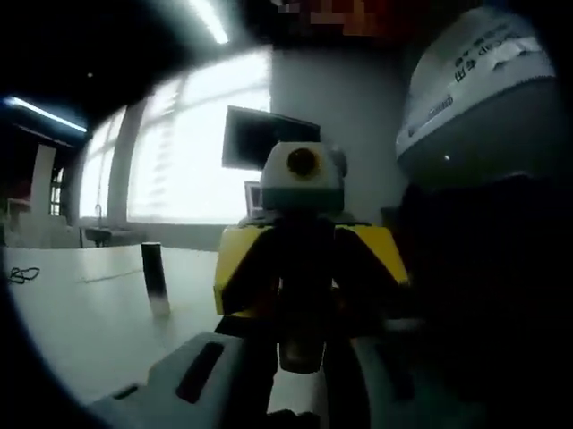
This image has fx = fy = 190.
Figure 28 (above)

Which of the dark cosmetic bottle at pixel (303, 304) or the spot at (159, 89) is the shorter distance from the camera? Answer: the dark cosmetic bottle at pixel (303, 304)
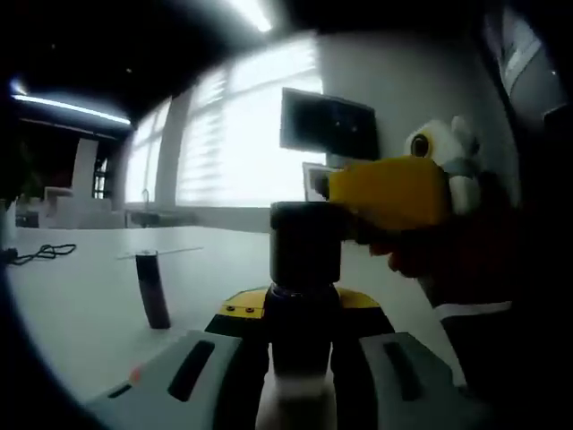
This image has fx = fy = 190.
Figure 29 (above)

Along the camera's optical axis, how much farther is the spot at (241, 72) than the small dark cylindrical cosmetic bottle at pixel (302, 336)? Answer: approximately 5.4 ft
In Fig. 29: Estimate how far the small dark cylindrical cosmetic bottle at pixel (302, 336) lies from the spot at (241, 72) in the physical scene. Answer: approximately 7.8 ft
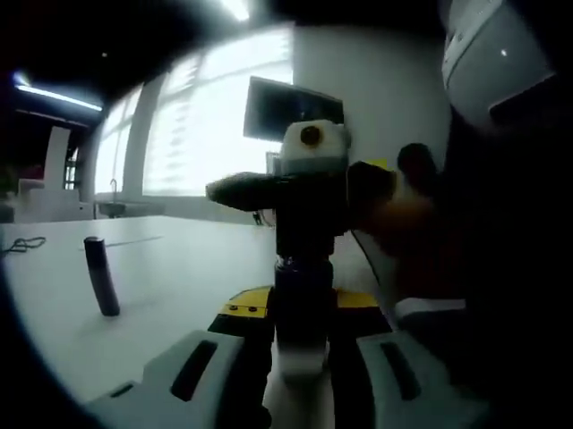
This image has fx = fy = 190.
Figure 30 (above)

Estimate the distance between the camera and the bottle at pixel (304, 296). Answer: approximately 0.3 ft
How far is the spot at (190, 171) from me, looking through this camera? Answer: approximately 5.0 ft
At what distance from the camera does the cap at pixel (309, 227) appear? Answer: approximately 0.3 ft
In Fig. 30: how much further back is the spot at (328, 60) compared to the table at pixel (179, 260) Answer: approximately 2.8 ft
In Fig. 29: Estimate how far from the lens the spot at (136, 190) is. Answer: approximately 8.4 ft
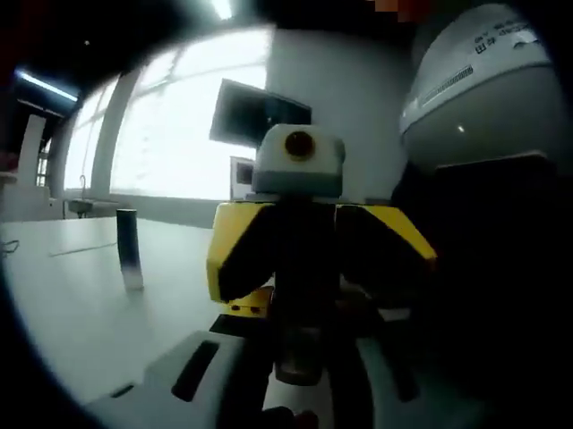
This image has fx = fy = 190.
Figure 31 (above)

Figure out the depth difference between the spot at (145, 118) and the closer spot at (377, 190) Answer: approximately 0.7 ft
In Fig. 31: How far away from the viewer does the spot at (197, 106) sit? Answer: approximately 4.4 ft
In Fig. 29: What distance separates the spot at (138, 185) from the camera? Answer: approximately 8.3 ft
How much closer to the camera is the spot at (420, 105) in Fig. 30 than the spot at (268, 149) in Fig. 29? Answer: 1.7 ft
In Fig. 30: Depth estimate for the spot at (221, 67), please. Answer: approximately 4.9 ft
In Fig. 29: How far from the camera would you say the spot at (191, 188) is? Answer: approximately 6.2 ft
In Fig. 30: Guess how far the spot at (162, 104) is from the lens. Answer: approximately 5.5 ft
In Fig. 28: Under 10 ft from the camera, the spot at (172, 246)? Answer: yes
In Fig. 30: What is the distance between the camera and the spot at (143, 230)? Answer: approximately 1.8 ft
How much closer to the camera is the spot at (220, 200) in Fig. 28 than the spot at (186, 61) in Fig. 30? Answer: 0.8 ft
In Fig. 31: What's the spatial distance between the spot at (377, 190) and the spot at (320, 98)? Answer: approximately 2.5 ft
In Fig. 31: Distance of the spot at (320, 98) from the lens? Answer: approximately 4.0 ft
